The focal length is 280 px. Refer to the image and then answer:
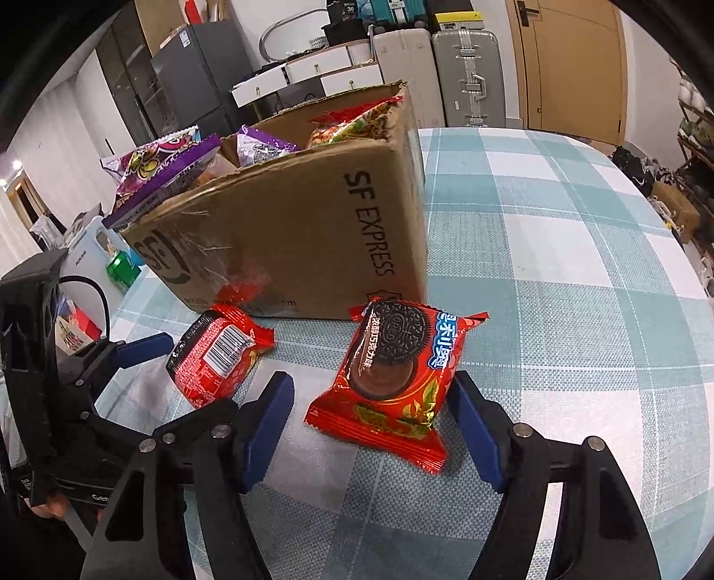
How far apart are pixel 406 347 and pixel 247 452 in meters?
0.074

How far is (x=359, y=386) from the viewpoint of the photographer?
4.44 inches

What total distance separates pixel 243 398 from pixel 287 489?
0.222ft

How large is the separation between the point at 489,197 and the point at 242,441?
0.266 metres

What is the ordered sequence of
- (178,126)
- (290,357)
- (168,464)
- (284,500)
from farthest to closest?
(178,126) > (290,357) > (284,500) > (168,464)

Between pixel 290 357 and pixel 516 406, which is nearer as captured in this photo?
pixel 516 406

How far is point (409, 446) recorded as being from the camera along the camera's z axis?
0.361 ft

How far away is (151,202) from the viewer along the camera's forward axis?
0.130m

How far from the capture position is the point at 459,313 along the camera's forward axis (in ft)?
0.526

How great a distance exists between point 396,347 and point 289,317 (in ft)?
0.338

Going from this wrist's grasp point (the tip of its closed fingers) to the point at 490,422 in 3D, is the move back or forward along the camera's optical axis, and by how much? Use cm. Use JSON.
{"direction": "back", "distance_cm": 5.3}

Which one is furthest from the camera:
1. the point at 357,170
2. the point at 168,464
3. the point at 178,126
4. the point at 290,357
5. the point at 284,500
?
the point at 178,126

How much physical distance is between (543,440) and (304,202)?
4.74 inches

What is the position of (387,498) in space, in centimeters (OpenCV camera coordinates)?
(0.8, 8.9, 10.7)

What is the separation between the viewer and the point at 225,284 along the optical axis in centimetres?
16.7

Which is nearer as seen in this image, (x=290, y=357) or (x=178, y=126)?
(x=290, y=357)

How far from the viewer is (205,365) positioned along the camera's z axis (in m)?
0.148

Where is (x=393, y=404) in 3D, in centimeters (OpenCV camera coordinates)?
(0.9, 3.8, 10.5)

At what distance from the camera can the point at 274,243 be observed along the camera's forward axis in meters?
0.126

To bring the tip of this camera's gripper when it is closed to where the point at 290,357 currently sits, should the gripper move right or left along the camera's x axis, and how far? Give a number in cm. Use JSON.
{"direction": "left", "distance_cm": 5.3}

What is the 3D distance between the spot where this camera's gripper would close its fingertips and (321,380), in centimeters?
4.0

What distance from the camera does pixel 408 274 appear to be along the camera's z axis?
12.8 cm

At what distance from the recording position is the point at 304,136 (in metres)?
0.221

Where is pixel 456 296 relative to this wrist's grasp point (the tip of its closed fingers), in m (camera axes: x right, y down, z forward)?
(0.054, -0.045, 0.040)

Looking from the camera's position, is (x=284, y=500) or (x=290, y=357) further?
(x=290, y=357)

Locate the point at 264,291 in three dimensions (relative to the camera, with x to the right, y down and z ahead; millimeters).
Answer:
(-67, -11, 164)

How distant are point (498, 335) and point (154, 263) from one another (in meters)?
0.250
